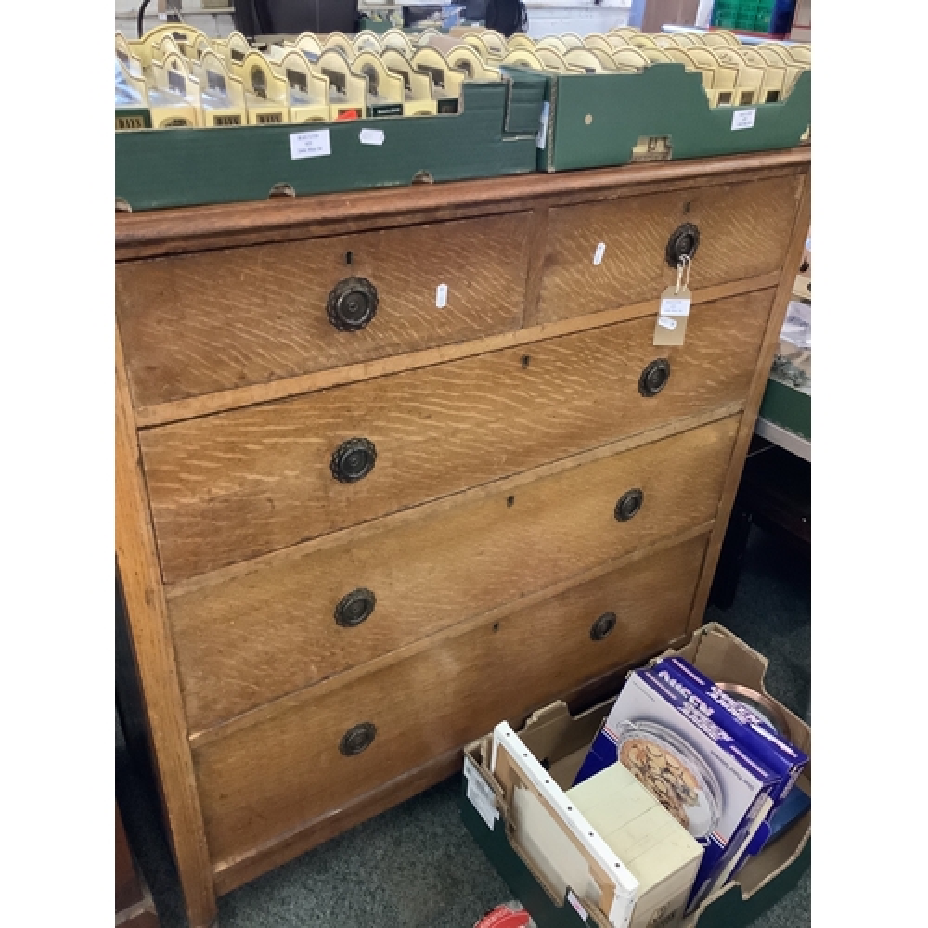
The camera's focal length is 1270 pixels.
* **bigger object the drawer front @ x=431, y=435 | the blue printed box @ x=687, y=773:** the drawer front
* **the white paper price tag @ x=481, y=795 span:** 12cm
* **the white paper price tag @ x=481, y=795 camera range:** 204cm
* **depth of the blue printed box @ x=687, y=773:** 201cm
